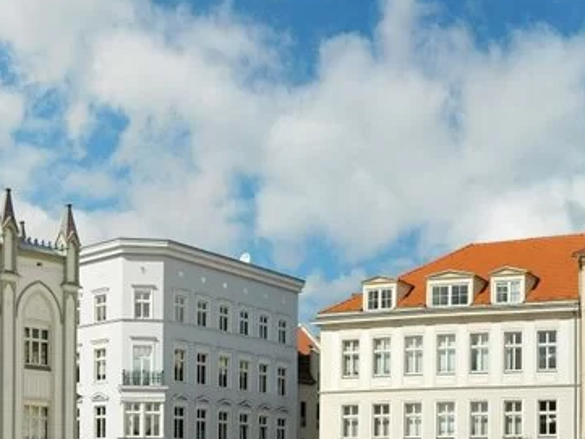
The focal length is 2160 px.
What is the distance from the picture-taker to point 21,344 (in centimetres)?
7610

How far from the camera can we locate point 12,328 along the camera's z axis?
75.9 metres

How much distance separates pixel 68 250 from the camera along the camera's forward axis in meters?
78.0

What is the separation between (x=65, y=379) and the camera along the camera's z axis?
77.3 m

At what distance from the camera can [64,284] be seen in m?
77.8

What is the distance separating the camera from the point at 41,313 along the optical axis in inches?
3043

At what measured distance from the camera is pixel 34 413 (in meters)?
76.9

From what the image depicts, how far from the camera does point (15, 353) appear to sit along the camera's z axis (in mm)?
75781

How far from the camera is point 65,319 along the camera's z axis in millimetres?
77834
